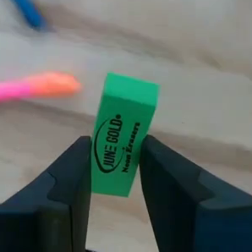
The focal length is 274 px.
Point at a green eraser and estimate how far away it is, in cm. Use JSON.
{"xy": [122, 133], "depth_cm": 9.5}
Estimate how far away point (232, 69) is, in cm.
13.5
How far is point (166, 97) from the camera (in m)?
0.146
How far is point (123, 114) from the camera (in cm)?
9.2
